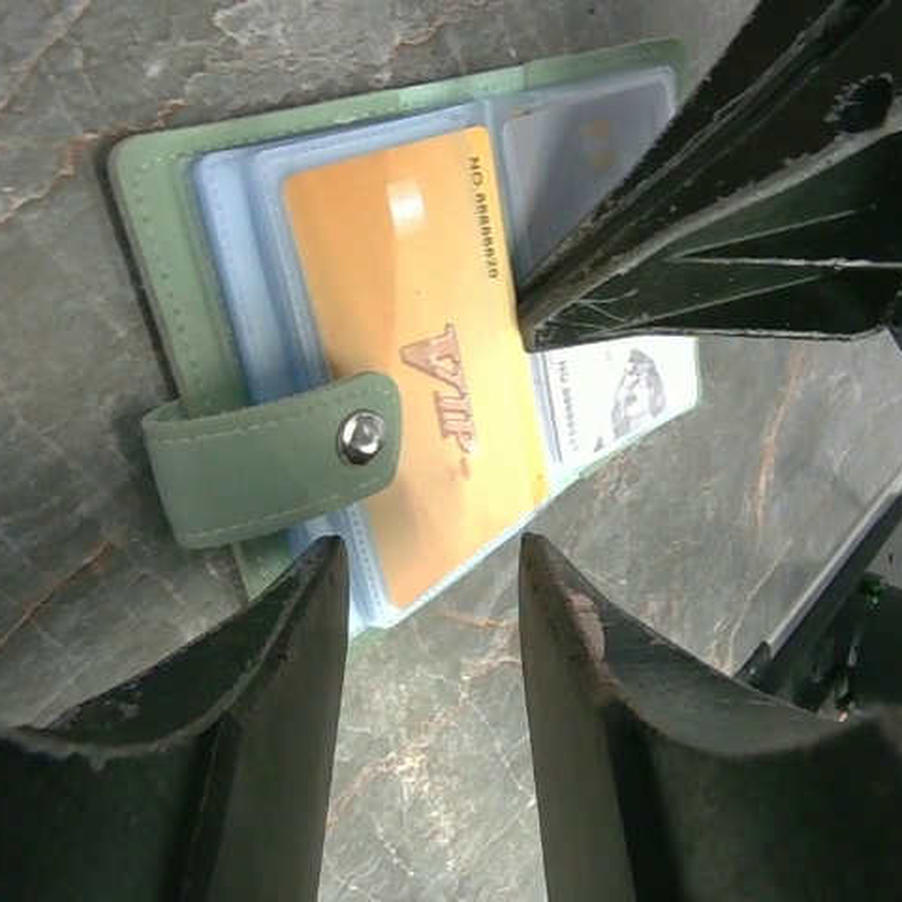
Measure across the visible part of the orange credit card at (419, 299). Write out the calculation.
True span ≈ 8.5 cm
Edge pixels: (381, 150), (483, 547)
Apparent span = √((483 − 381)² + (547 − 150)²) = 410 px
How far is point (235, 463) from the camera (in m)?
0.13
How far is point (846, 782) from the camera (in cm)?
3.5
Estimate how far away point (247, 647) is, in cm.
9.3
